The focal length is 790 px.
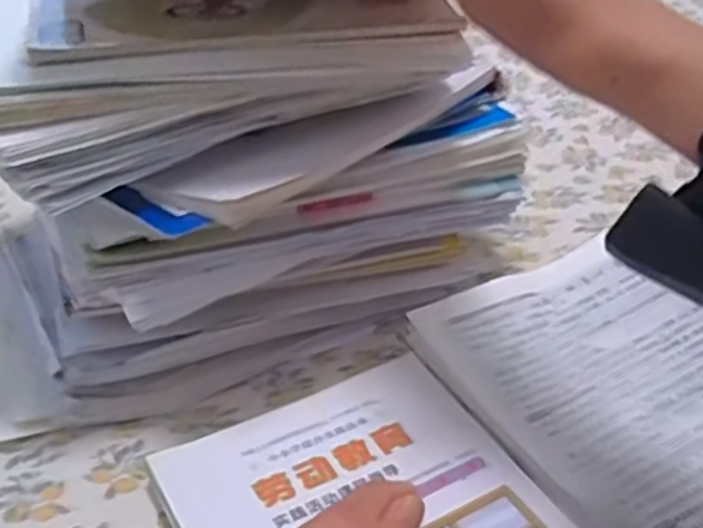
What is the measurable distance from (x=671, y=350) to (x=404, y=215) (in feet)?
0.638

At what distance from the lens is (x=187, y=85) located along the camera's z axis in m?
0.467

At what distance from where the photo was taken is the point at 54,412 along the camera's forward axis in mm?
495

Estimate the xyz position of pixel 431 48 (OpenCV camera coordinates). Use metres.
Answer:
(0.049, -0.125, 0.498)

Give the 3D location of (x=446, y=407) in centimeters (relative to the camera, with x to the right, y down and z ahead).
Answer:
(6.0, 9.2, 48.6)

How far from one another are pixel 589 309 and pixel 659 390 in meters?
0.083

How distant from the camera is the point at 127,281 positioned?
0.473 meters

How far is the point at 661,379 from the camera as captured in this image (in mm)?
488

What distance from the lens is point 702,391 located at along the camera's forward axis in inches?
18.73

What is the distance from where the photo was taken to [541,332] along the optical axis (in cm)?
52.5

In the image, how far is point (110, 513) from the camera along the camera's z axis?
0.442 meters

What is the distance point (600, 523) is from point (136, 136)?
13.01 inches

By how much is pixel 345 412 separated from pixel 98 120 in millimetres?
218

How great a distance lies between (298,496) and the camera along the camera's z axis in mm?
433

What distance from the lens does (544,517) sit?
0.414m

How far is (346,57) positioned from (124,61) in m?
0.126

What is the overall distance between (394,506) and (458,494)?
0.331ft

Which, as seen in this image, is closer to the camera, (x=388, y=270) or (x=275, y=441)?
(x=275, y=441)

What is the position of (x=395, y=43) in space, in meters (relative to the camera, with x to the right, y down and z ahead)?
(0.027, -0.126, 0.493)
